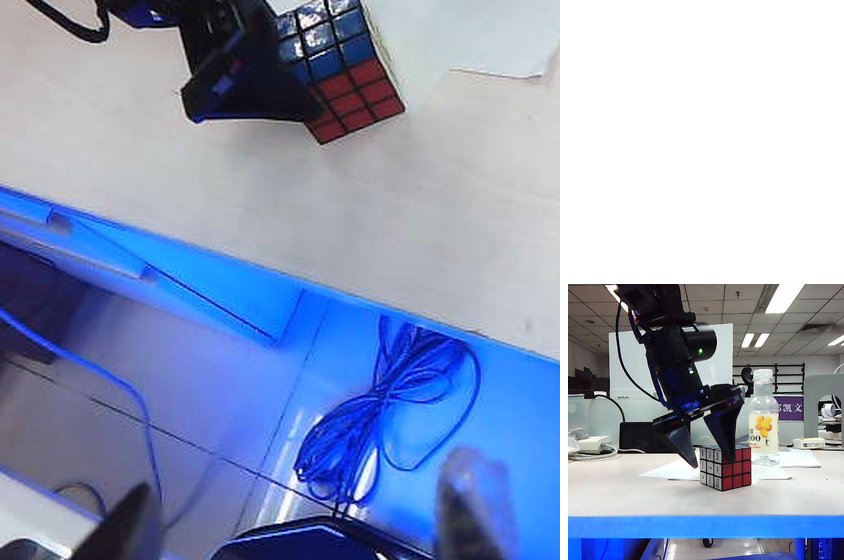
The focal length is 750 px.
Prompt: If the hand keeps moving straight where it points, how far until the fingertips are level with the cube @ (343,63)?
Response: About 32.4 cm

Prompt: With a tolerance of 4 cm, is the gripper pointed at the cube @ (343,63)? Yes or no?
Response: No

